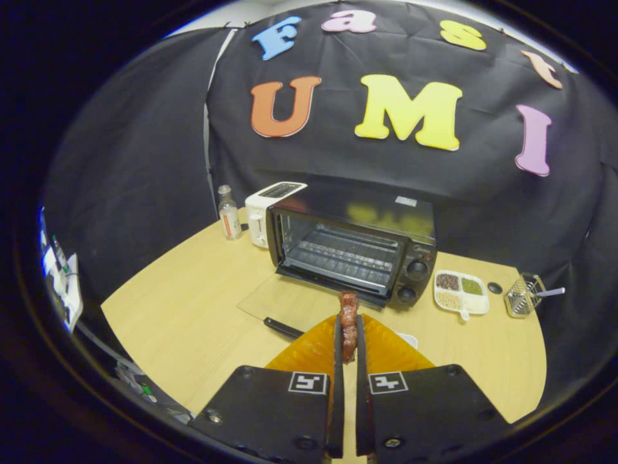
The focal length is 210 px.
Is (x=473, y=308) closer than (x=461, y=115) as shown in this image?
Yes

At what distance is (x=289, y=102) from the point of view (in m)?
0.639

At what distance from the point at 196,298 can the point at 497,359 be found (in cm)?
71.5

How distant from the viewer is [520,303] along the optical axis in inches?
10.40

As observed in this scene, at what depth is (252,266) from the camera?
55.1cm

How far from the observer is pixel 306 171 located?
0.737 meters

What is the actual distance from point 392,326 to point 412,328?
4.5cm

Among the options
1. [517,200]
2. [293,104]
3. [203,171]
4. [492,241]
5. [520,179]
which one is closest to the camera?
[520,179]

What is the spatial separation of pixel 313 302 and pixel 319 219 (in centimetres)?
21.0

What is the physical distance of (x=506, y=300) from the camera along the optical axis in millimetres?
316

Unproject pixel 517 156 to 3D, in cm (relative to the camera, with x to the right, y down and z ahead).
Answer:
(63.2, -29.1, 35.0)

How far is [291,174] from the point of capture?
2.515 feet

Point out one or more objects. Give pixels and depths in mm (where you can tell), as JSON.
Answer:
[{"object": "wooden table", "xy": [190, 323], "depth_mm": 371}, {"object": "white toaster", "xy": [257, 208], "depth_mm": 541}, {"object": "toaster oven", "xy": [351, 249], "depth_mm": 536}, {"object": "small clear bottle", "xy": [230, 216]}, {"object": "white divided dish", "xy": [461, 292], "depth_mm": 379}, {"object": "wire basket", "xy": [521, 296]}]

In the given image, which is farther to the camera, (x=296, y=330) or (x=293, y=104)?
(x=293, y=104)

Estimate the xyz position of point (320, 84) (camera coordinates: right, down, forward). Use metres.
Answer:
(0.001, -0.612, 0.566)

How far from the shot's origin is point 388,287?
1.253 ft

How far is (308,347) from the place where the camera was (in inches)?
3.86

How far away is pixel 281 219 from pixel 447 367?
42.1 centimetres
